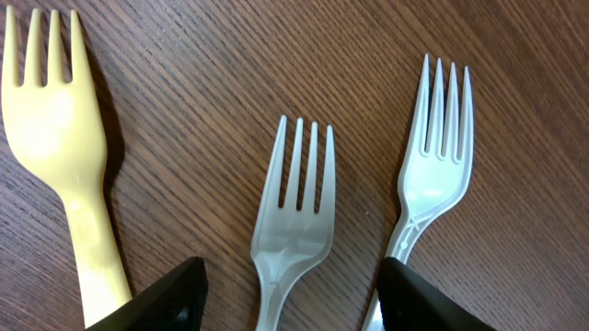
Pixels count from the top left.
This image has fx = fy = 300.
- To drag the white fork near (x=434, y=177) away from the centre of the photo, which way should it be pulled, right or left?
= right
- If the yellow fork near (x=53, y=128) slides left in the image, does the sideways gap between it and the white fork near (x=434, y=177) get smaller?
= no
